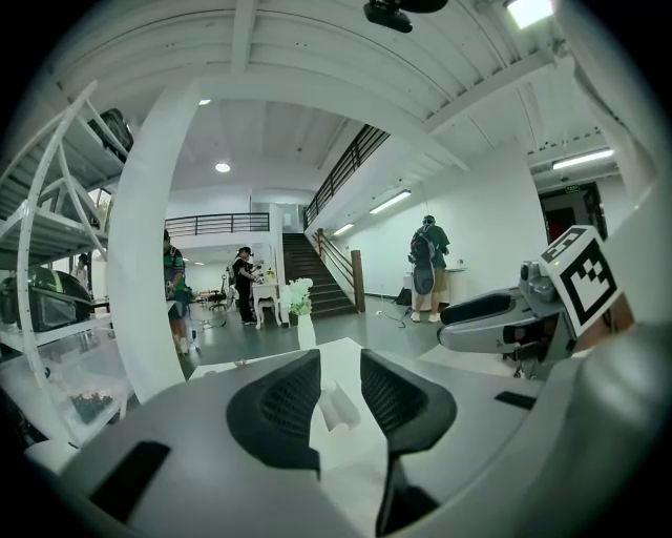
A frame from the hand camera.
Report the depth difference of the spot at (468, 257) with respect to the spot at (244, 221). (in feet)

-10.3

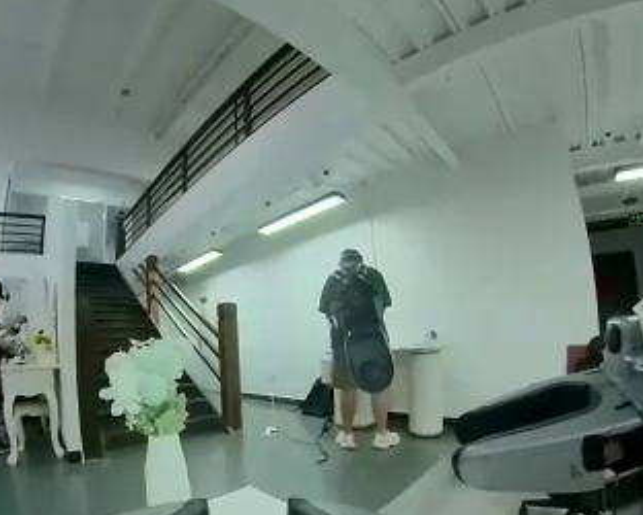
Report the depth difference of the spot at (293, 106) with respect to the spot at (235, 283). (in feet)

-6.5

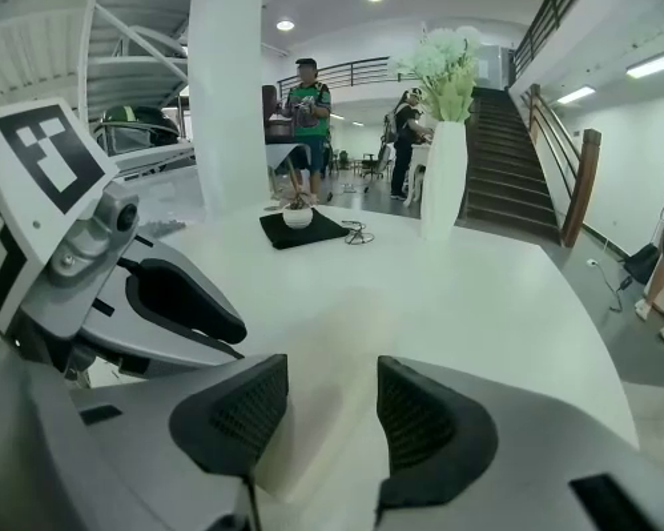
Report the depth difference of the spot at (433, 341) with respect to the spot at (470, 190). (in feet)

-6.3

